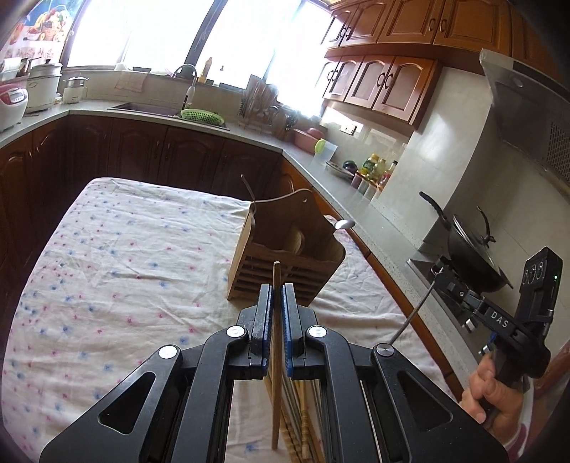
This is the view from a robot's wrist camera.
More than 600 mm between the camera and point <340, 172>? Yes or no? yes
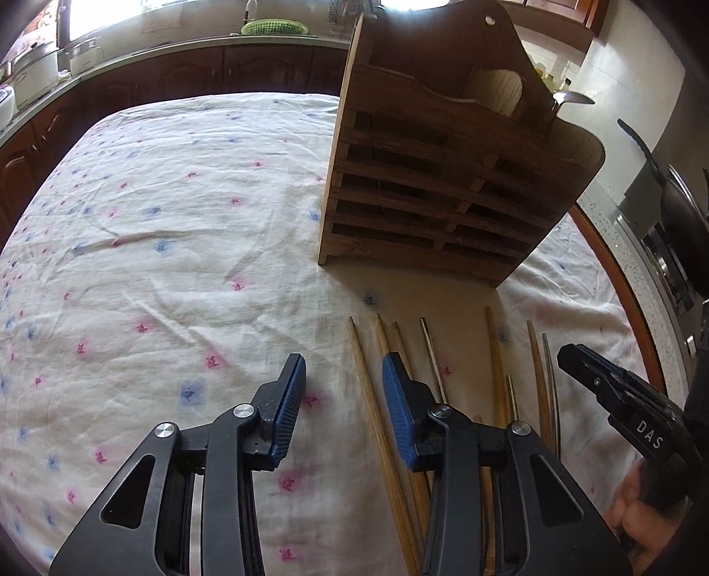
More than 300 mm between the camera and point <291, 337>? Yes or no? no
